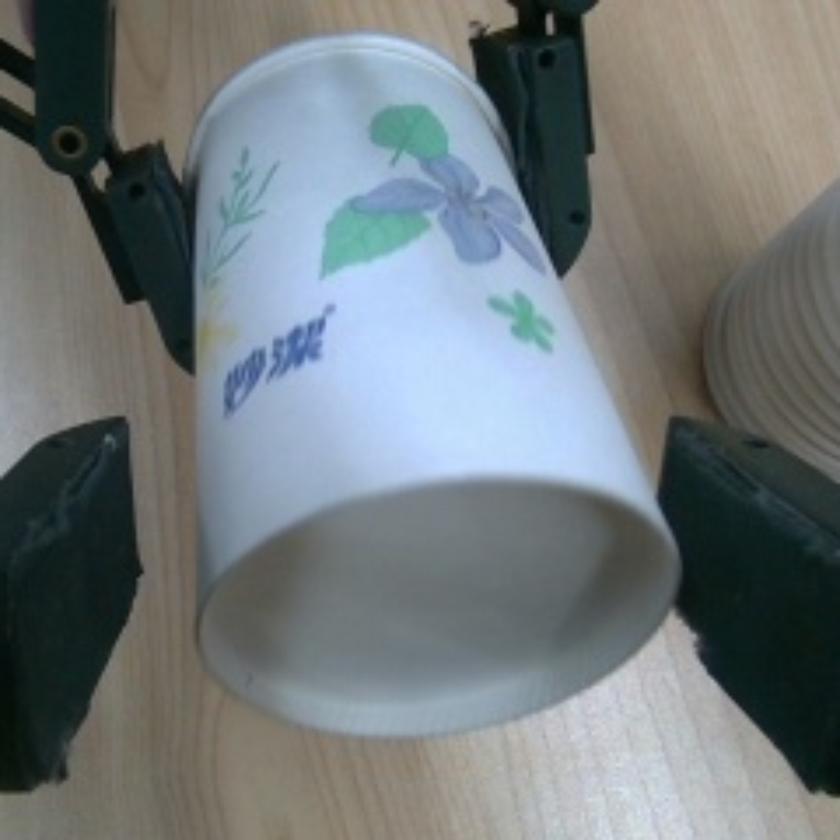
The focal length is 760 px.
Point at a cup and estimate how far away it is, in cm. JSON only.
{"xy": [411, 421], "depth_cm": 7.1}
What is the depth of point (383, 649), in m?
0.093
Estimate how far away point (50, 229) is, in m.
0.220
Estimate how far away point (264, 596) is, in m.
0.084
